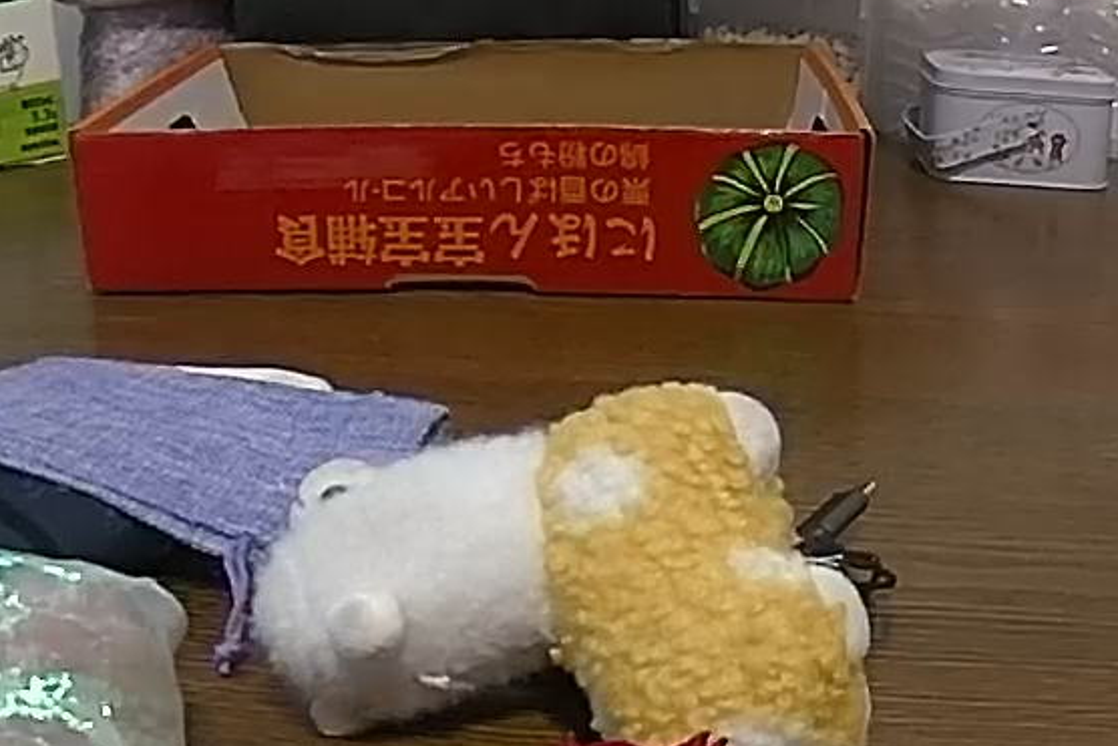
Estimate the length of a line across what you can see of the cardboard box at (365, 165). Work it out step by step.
True span ≈ 32.2 cm
Edges: (75, 162), (867, 171)
Span in pixels = √((867 − 75)² + (171 − 162)²) = 792 px
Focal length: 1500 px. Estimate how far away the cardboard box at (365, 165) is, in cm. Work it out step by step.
Depth = focal length × true span ÷ span in pixels = 1500 × 32.2 ÷ 792 = 61.0 cm
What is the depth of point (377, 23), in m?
0.830
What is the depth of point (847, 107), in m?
0.607
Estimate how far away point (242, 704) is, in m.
0.351
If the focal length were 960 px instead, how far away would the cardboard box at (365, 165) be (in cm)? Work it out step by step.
Depth = focal length × true span ÷ span in pixels = 960 × 32.2 ÷ 792 = 39.0 cm
